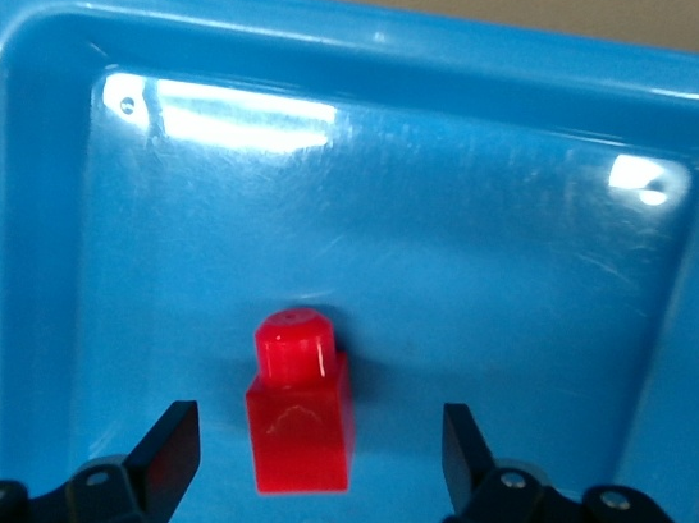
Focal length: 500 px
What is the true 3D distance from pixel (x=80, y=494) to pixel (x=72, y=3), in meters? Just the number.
0.132

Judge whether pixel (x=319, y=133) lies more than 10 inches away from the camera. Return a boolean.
False

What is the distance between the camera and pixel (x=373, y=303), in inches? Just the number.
7.2

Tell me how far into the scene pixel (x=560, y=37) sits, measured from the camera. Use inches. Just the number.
5.3

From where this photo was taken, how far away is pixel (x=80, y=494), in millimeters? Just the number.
105

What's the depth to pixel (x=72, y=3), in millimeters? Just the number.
142

